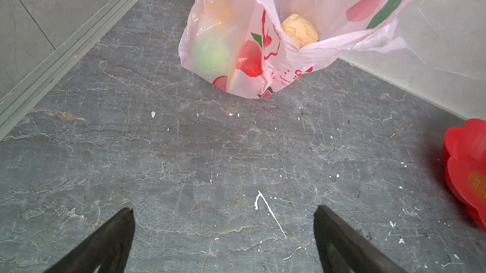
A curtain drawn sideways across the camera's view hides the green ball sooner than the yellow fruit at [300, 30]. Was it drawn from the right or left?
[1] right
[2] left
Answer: [2]
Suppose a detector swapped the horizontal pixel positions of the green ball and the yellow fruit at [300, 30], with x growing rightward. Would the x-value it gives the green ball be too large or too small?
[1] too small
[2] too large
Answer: [2]
